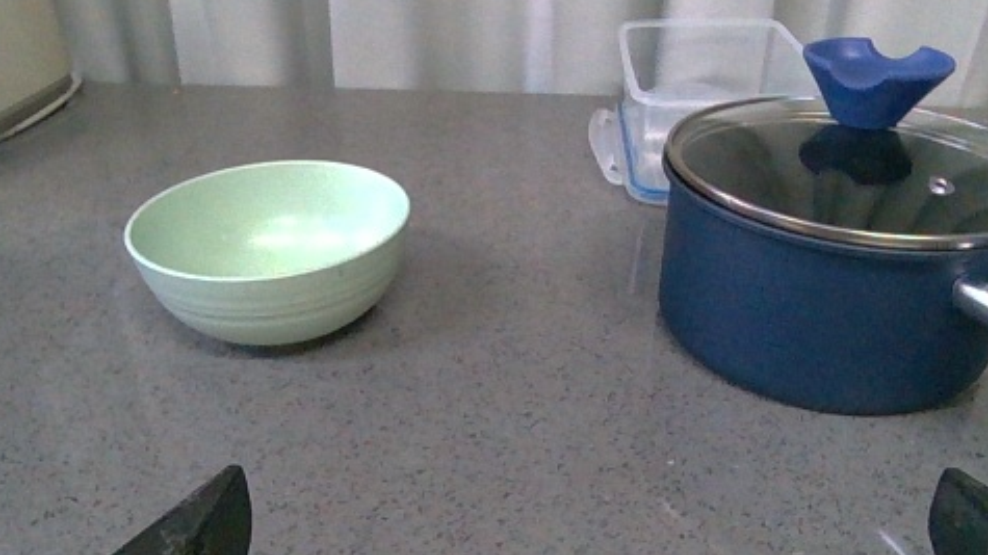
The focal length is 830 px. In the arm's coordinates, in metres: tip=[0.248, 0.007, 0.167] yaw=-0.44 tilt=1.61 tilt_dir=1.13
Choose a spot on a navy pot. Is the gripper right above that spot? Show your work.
Navy pot: pixel (841, 283)
Going straight down, the gripper lands: below the picture
Error right in the picture ≈ 0.120 m
Error up in the picture ≈ 0.211 m
Picture right, in the arm's axes = (cos(yaw), sin(yaw)) = (cos(-0.44), sin(-0.44)) = (0.905, -0.426)
Picture up, in the arm's axes = (-sin(yaw), cos(yaw)) = (0.426, 0.905)
Move = error right × picture right + error up × picture up = 0.120 × (0.905, -0.426) + 0.211 × (0.426, 0.905) = (0.198, 0.140) m
Target = tip + move = (0.248, 0.007) + (0.198, 0.140) = (0.446, 0.147) m
Length of the move = √(0.198² + 0.140²) = 0.242 m
Lined up (within 0.02 m)? 0.242 ≥ 0.02, so no
